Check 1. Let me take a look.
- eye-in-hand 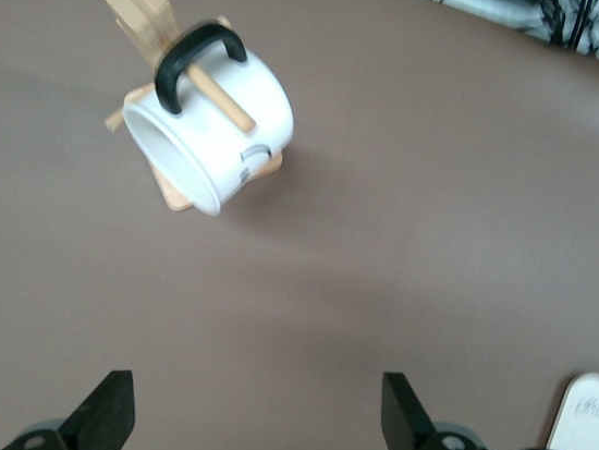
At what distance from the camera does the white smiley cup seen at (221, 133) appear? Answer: 10.5 inches
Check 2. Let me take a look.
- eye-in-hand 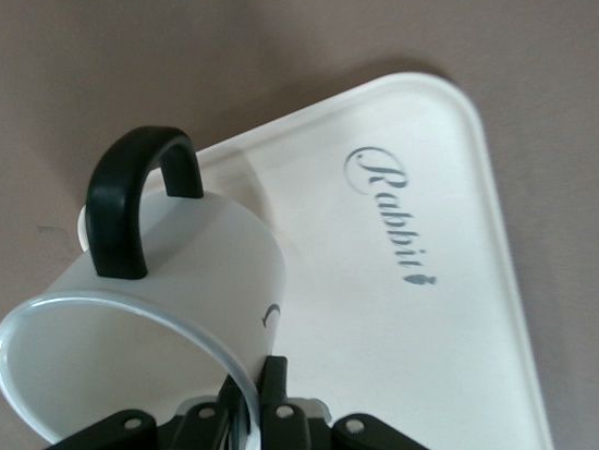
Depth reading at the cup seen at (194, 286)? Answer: 5.2 inches
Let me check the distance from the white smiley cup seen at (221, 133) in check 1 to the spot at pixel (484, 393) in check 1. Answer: 21.5 inches
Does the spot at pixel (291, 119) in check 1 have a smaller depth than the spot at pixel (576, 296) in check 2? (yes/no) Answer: no
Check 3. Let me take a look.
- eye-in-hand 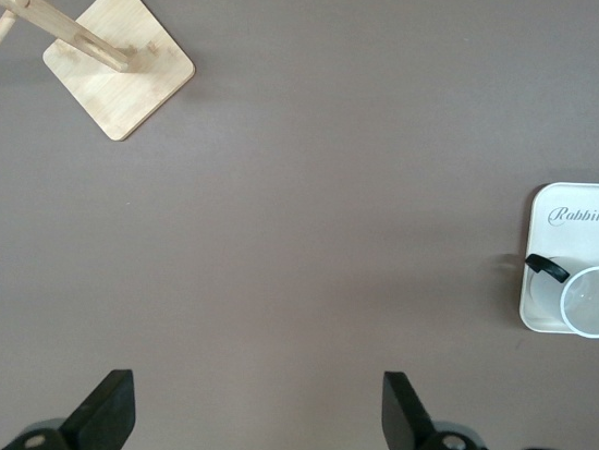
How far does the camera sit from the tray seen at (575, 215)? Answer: 24.3 inches
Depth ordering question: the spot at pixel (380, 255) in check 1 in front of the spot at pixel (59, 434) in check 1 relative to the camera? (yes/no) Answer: no
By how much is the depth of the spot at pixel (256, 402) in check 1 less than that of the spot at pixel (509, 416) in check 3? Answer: 3.7 inches
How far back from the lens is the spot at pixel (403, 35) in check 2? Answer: 7.2 inches
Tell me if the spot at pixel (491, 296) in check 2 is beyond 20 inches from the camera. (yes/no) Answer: no
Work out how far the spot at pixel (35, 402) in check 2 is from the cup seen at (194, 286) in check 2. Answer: 3.3 inches
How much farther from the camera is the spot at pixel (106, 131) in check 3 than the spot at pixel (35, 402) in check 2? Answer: 17.7 inches
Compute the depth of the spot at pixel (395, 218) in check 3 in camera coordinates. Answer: 24.5 inches
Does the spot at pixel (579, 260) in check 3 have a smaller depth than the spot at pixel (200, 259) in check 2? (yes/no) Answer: no
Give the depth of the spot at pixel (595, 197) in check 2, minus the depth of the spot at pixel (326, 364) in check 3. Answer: -17.5 inches
